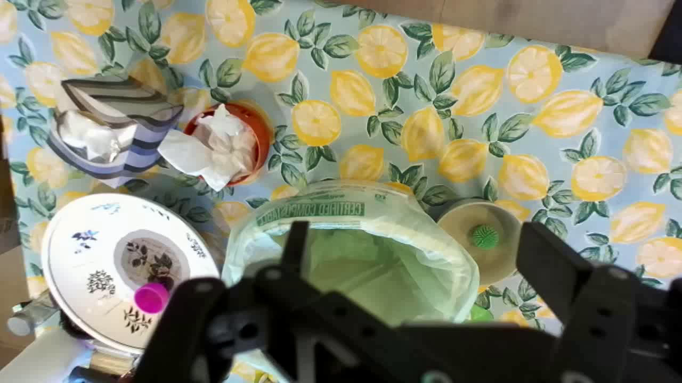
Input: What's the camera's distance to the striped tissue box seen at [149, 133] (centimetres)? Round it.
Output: Approximately 56 centimetres.
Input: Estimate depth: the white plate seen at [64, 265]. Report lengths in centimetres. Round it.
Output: Approximately 72 centimetres.
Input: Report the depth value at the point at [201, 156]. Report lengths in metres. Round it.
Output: Approximately 0.58 metres.
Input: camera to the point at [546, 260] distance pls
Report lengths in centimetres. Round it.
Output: Approximately 14 centimetres.
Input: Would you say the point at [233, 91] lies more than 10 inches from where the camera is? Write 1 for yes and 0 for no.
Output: 1
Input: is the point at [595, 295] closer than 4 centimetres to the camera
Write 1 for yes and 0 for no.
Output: 0
